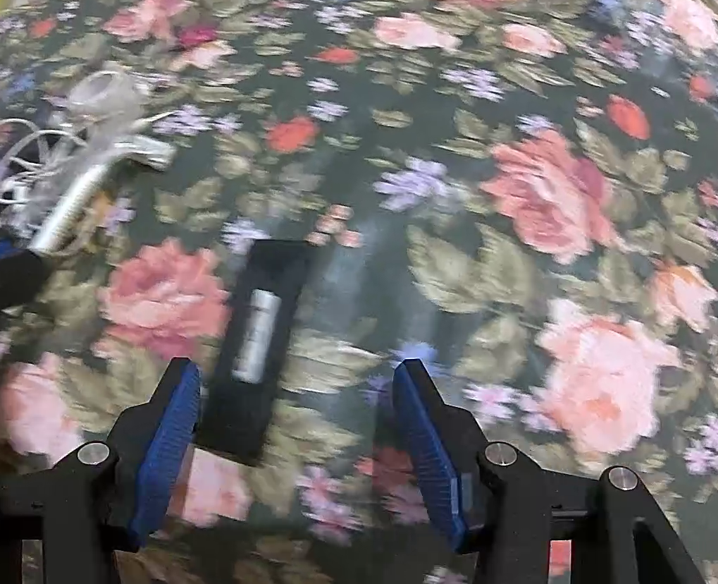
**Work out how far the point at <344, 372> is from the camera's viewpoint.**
Roughly 134 millimeters.

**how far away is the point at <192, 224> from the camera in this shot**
Roughly 162 millimeters.

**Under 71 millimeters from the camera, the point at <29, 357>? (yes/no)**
No.

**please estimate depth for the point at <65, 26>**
Roughly 232 millimeters.

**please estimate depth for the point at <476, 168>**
Roughly 164 millimeters.

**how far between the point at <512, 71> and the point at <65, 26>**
Roughly 321 millimeters.

